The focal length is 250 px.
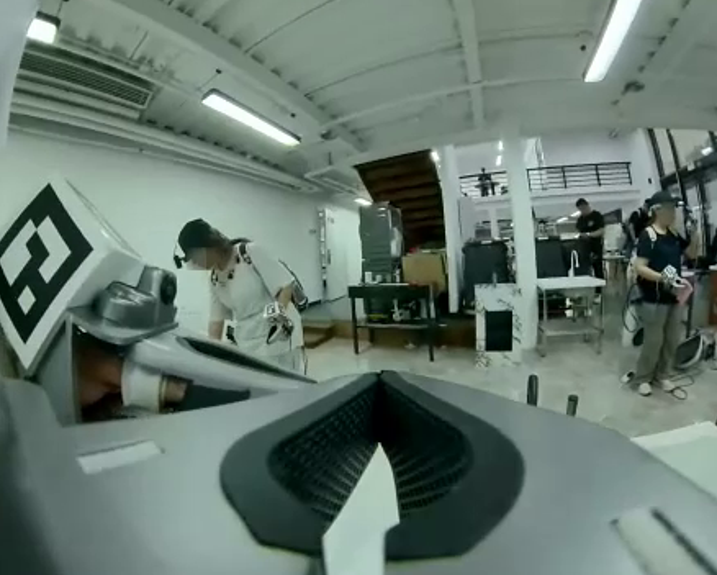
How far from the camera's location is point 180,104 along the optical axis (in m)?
1.88

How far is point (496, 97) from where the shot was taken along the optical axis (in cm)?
197.0

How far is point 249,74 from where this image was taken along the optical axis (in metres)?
1.49

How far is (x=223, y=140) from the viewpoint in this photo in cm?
278.1

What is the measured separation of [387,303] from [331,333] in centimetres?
104.6

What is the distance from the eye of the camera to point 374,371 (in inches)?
104.33

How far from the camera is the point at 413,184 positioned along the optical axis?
12.539ft

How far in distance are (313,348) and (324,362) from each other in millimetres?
570

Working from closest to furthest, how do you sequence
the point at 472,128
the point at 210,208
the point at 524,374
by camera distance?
1. the point at 524,374
2. the point at 472,128
3. the point at 210,208

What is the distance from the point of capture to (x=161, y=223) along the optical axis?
249.0cm

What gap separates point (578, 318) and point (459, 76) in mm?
3095

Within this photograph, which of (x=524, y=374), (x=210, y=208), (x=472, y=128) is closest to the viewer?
(x=524, y=374)

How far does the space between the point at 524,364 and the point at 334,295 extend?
3.88 metres

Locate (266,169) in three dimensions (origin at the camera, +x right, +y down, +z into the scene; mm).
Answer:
(-1369, -1669, 3239)

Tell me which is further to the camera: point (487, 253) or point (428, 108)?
point (487, 253)

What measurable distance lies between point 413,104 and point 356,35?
3.757 ft

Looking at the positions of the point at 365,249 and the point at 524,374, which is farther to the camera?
the point at 365,249

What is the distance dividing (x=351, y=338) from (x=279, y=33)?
362.3cm

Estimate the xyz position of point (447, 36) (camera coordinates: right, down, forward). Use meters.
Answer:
(0.665, -1.934, 1.268)

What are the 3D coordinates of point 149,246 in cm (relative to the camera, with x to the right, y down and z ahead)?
(-240.7, -39.5, 238.9)

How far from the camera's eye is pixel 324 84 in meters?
1.91

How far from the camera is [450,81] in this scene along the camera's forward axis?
5.953 ft
